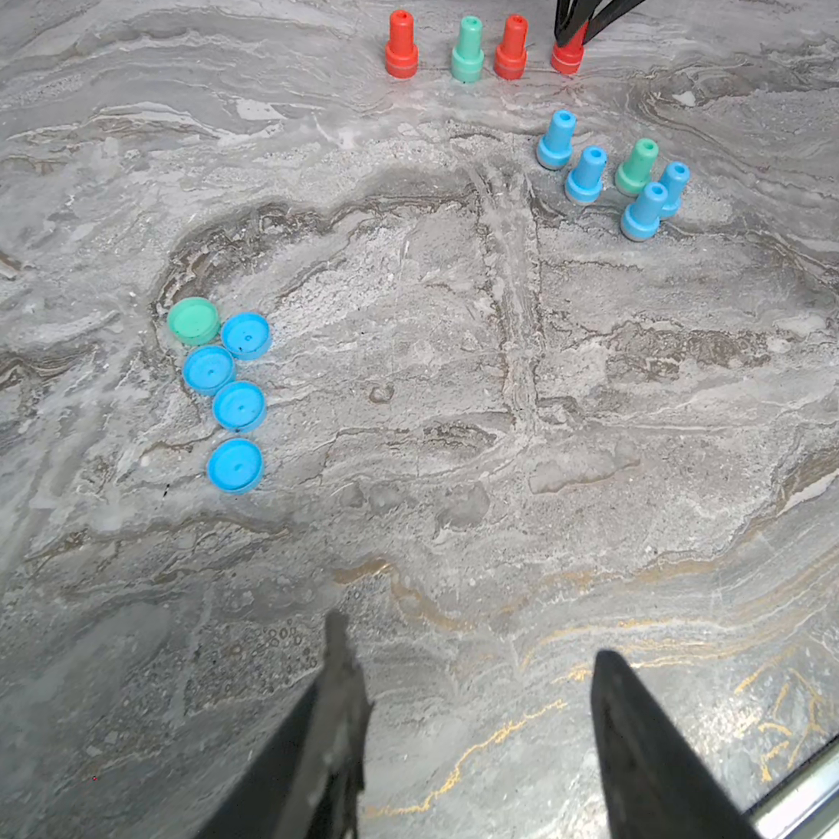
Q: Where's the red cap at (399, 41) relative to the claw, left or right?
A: Left.
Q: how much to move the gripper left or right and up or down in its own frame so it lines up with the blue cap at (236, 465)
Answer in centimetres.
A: 12.4 centimetres to the left / 6.4 centimetres down.
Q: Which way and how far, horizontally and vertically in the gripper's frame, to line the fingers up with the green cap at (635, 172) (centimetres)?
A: 11.4 centimetres to the right / 5.1 centimetres up.
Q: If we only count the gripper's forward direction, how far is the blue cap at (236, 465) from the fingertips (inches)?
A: ~6.2 inches.
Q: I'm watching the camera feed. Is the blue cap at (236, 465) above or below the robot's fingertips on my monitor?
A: Above.
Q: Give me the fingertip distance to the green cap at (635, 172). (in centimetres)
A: ~36.0 centimetres.
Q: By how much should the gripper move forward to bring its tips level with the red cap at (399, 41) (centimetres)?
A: ~40.1 centimetres.
